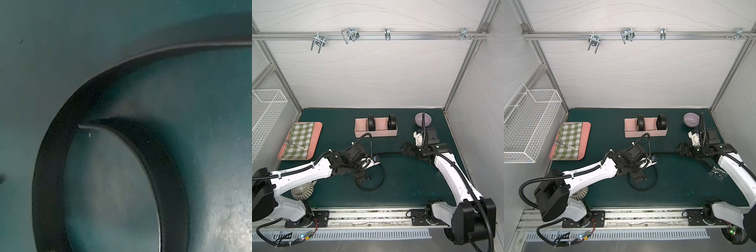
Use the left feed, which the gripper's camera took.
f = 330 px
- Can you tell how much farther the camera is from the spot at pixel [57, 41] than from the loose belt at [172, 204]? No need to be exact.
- 12 centimetres.
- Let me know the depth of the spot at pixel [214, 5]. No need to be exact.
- 25 centimetres.
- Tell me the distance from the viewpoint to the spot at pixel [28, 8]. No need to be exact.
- 43 centimetres.
